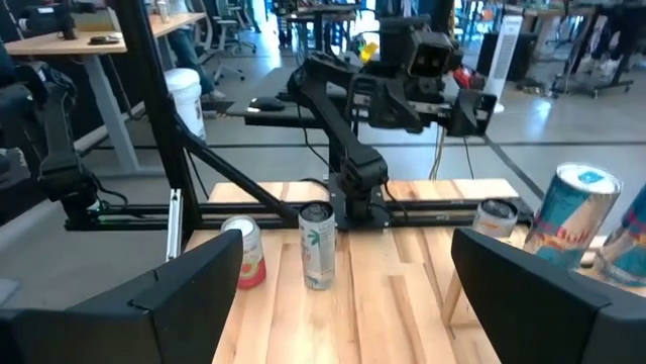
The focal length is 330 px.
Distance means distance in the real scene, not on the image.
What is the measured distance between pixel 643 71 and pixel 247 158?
534.2 centimetres

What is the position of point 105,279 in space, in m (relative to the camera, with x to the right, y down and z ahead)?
(-1.037, 0.458, 1.568)

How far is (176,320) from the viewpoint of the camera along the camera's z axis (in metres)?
0.067

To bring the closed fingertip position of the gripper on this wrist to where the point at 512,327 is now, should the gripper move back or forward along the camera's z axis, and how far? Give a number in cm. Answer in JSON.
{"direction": "back", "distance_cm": 3.0}

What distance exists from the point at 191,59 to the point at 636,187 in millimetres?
3843

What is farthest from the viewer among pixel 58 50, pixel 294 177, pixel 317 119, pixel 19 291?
pixel 294 177

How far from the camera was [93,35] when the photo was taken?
2031mm

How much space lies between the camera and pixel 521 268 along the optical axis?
75mm

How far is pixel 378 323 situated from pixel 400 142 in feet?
8.304

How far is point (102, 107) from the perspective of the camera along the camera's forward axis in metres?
2.287

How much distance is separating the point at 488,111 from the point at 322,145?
2.280m

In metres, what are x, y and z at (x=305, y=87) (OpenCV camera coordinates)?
(-0.033, -0.208, 0.706)

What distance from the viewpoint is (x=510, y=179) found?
7.756ft

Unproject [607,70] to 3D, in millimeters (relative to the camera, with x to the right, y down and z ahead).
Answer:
(3487, -1387, 3951)

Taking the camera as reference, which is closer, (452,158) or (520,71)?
(452,158)

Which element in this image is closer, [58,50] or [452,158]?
[58,50]

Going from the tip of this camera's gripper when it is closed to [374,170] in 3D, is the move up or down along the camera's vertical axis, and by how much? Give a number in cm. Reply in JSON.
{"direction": "up", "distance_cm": 4.6}

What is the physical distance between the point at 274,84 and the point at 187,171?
75.4 cm

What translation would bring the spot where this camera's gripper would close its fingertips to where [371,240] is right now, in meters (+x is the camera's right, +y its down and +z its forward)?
(0.096, 0.096, 0.570)

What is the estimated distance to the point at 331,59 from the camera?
2.159ft

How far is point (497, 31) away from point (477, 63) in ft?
1.812

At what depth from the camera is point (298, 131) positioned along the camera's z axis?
121.52 inches

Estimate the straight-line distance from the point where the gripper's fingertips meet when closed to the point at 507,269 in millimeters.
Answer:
46

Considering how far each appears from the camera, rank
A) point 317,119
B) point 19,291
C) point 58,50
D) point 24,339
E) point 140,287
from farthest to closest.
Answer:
point 58,50 → point 19,291 → point 317,119 → point 140,287 → point 24,339

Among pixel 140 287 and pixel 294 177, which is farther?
pixel 294 177

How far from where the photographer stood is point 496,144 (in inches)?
111.28

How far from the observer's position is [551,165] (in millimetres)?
2525
